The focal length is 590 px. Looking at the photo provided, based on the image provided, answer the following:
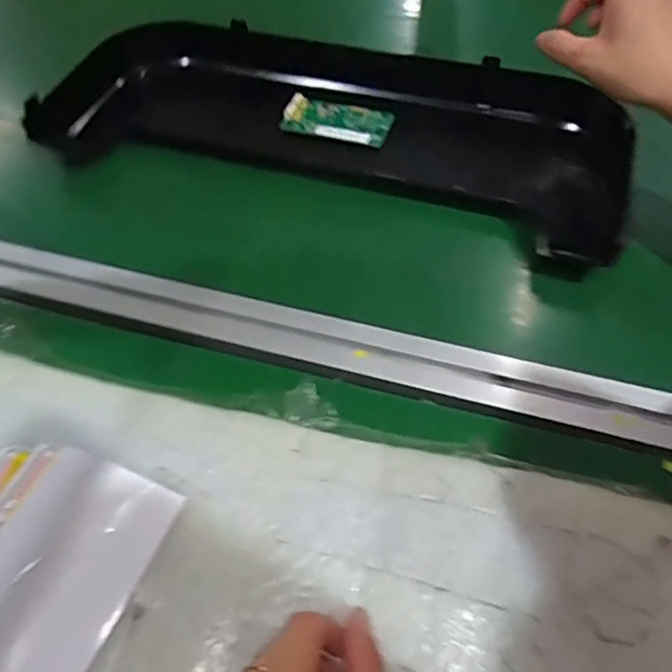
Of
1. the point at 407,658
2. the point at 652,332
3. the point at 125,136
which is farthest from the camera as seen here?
the point at 125,136

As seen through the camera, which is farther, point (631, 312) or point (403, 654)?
point (631, 312)

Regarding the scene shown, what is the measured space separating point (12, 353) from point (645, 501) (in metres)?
0.416

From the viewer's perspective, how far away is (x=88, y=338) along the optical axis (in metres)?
0.424

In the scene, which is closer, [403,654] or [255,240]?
[403,654]

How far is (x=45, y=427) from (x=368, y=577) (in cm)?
22.3

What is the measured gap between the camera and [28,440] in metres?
0.372

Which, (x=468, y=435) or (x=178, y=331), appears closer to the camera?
(x=468, y=435)

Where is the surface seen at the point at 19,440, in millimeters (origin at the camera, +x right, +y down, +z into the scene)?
(-200, 66, 372)

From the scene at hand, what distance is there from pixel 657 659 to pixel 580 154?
0.397m

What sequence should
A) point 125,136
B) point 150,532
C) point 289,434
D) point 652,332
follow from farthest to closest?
point 125,136, point 652,332, point 289,434, point 150,532

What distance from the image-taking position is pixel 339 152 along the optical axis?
1.690ft

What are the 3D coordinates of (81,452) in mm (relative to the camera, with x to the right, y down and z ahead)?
(-155, 71, 359)

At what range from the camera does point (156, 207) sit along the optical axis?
509 mm

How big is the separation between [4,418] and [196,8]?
0.780 metres

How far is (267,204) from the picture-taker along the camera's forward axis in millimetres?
501

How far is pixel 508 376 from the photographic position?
1.266 ft

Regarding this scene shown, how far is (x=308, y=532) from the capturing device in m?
0.326

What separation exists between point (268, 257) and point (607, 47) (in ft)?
0.946

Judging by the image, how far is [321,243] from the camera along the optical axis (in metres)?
0.494

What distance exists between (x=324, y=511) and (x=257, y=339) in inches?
5.38

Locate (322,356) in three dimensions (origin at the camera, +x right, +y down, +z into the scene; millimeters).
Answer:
(-9, 14, 404)

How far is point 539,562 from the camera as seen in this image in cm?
31.3
